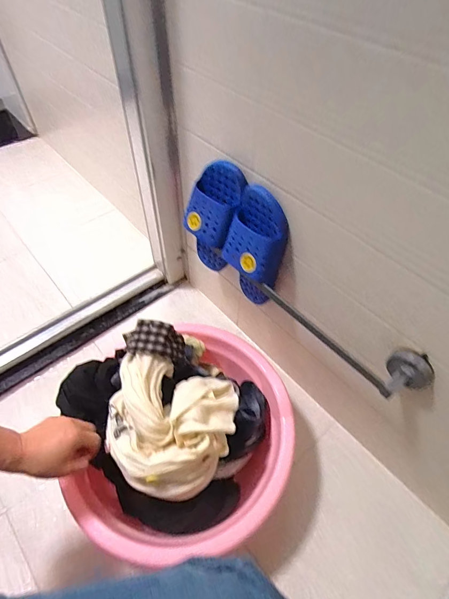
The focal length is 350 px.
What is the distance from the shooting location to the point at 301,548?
2.054ft

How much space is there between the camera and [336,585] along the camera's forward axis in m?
0.58

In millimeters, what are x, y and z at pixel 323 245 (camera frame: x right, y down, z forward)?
(158, -87, 556)

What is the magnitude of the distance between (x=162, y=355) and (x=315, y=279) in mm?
280

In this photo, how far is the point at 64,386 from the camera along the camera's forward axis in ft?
1.97

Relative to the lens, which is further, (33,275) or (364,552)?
(33,275)

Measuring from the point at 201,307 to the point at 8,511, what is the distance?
0.59 metres

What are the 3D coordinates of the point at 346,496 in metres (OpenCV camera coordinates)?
(0.235, 0.380, 0.671)

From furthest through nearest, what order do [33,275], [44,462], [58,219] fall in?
[58,219], [33,275], [44,462]

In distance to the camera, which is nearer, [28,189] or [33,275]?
[33,275]

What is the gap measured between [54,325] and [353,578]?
0.79m

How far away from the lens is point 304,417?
76.0 cm

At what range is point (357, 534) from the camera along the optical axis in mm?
629

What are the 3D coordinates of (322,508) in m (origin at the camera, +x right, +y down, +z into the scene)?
(0.188, 0.401, 0.665)

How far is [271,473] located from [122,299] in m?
0.56

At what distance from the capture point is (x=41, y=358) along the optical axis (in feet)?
2.70

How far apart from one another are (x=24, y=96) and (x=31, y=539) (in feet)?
4.52

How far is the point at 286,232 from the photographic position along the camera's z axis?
55.7 centimetres

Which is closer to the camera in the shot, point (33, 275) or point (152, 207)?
point (152, 207)

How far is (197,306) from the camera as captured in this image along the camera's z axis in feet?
3.12

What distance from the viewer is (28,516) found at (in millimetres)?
654

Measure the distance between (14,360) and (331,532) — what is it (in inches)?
29.79

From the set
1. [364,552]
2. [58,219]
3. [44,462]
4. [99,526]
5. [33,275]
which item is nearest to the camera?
[44,462]
